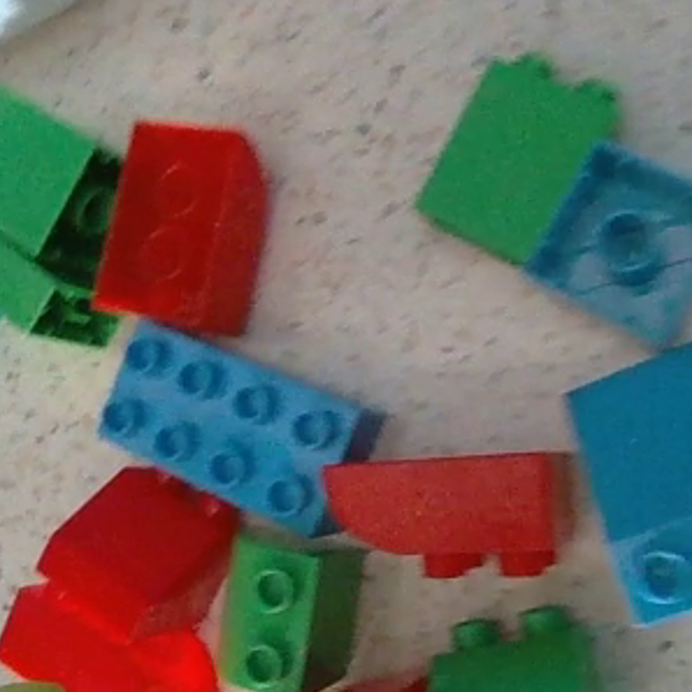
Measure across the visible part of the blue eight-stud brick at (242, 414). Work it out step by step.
Real size ≈ 3.1 cm
Edge pixels: (211, 493), (262, 366)
Apparent size = sqrt((262 - 211)^2 + (493 - 366)^2) = 137 px
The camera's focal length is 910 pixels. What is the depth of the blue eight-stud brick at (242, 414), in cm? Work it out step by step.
Distance from the camera = focal length * real size / apparent size = 910 * 3.1 / 137 = 20.6 cm
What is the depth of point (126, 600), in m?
0.206
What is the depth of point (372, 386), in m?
0.222
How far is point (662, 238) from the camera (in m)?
0.183
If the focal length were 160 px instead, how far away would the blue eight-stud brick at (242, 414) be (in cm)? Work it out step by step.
Distance from the camera = focal length * real size / apparent size = 160 * 3.1 / 137 = 3.6 cm
